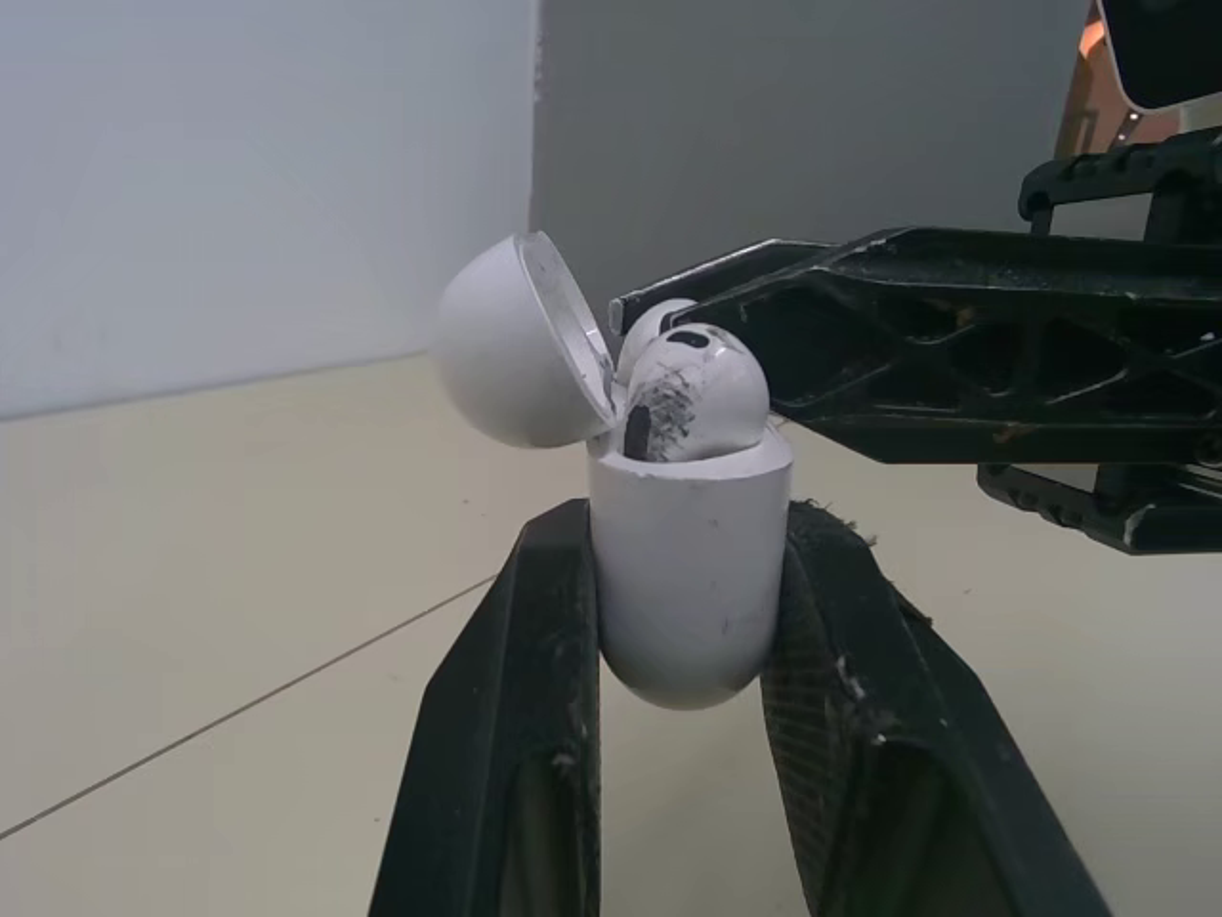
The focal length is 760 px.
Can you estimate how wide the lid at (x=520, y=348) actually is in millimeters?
17 mm.
